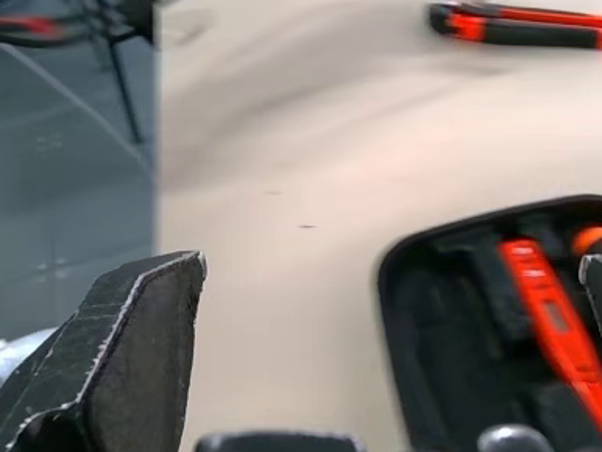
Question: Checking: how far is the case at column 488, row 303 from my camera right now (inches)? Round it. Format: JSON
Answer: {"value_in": 11}

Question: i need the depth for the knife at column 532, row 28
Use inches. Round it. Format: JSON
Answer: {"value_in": 17}

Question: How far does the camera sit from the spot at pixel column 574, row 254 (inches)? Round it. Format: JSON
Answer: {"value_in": 11}

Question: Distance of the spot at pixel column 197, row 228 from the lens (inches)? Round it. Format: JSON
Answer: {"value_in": 14}

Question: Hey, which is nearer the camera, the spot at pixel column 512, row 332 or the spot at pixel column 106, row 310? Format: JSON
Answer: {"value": "spot at pixel column 106, row 310"}

